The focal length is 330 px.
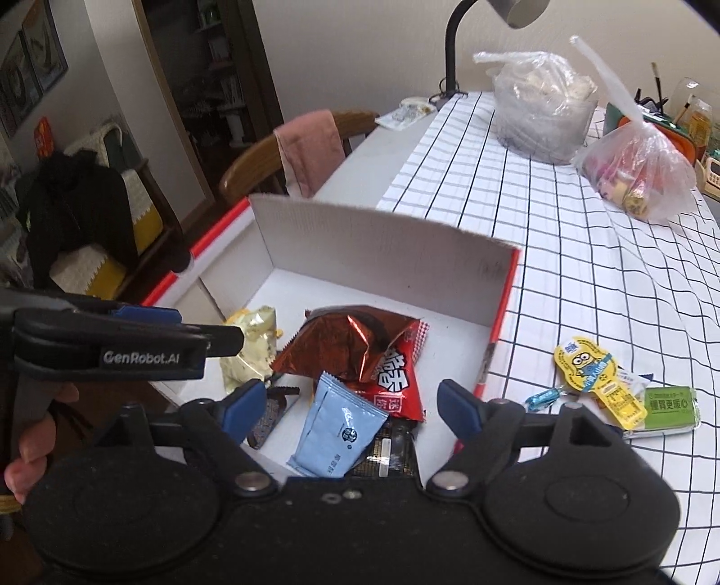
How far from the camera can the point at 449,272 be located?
290 millimetres

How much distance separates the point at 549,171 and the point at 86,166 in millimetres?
1818

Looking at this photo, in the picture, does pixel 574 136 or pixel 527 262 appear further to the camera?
pixel 574 136

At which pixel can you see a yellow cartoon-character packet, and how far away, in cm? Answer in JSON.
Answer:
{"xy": [594, 378], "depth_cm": 23.3}

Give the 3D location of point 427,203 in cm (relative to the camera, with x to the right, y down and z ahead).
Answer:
(10.8, -14.9, 46.6)

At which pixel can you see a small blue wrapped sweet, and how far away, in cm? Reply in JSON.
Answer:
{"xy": [545, 398], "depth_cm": 24.9}

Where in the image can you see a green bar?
(666,410)

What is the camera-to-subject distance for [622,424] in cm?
18.6

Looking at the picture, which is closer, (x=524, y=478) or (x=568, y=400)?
(x=524, y=478)

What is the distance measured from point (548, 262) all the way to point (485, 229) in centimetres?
9.6

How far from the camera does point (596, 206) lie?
0.404 m

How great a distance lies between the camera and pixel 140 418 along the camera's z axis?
0.236ft

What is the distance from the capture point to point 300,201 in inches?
12.52

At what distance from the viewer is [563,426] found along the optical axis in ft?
0.233

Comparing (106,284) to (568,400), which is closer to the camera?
(568,400)

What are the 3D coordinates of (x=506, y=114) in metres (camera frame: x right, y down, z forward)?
(0.290, -0.364, 0.514)

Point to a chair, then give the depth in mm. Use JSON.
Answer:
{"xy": [270, 157], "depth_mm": 685}

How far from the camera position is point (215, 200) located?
212.5 cm

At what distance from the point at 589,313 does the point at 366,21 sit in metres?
0.965

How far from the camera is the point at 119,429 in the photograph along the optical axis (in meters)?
0.066

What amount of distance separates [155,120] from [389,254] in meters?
1.946

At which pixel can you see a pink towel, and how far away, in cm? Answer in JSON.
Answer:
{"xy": [311, 148], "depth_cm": 72.0}
